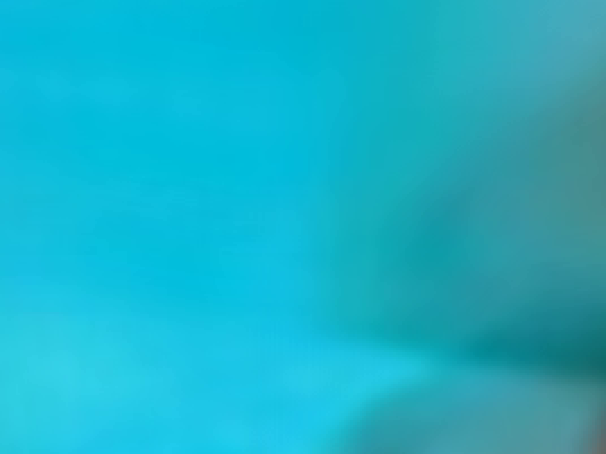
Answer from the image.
The distance between the lens and point 213,274 is 13.8 cm.
Out of point 485,263 and point 234,213, closest to the camera is point 485,263.
The direct distance between point 442,335 and point 485,263 works out to 1.4 cm.
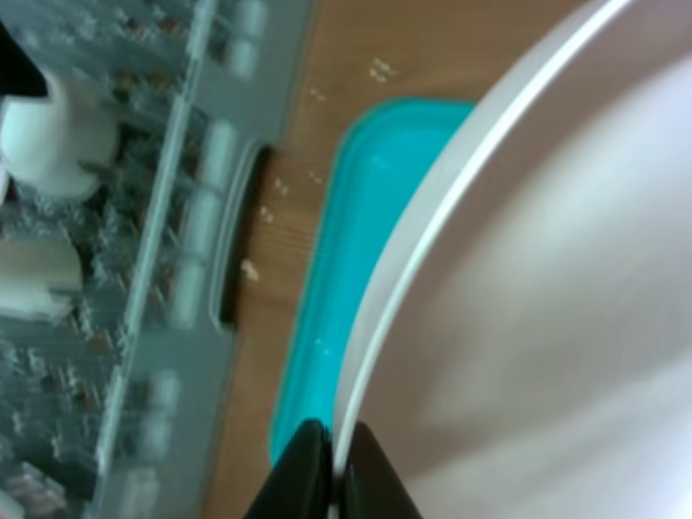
The distance between the lens and point 408,511 is 6.3 cm.
Out of point 316,503 and point 612,126, closest to the camera is point 316,503.
The direct distance between point 185,7 and point 408,511 works out to 49.2 cm.
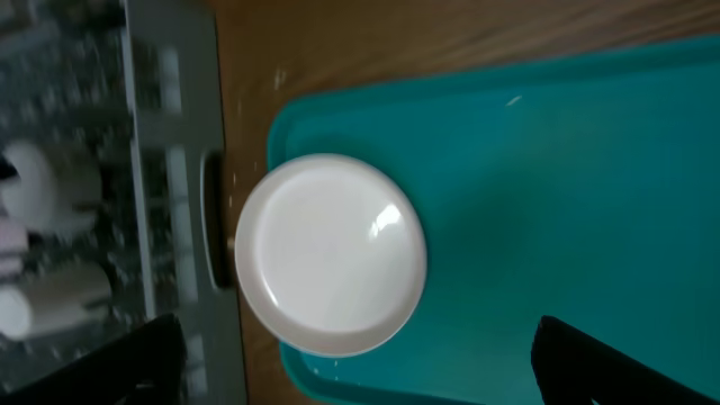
The distance between the lens and point 576,273 is 28.8 cm.
The direct distance between point 353,262 and point 663,315 works out to 24.6 cm.
